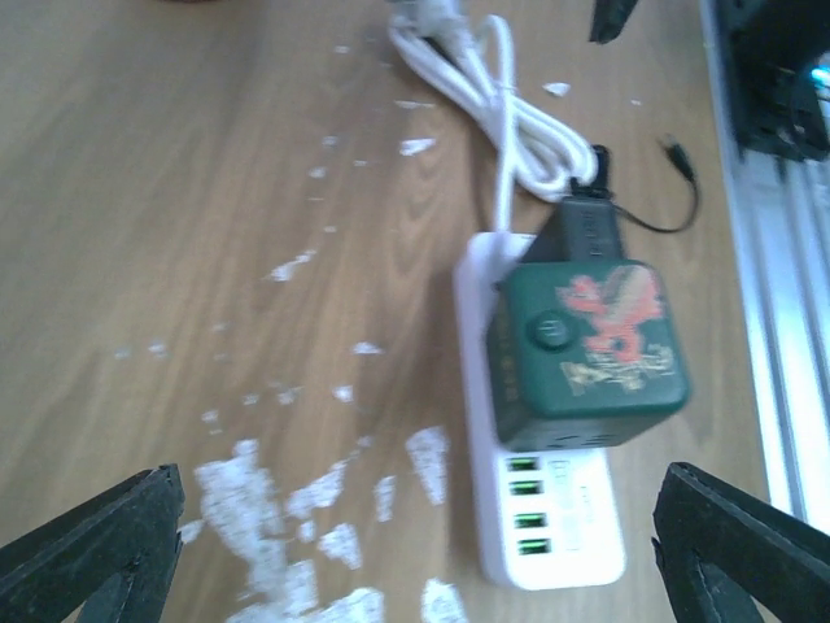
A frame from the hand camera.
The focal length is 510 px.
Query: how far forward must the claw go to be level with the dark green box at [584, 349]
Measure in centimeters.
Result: around 7.2 centimeters
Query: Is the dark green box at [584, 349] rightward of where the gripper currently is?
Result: yes
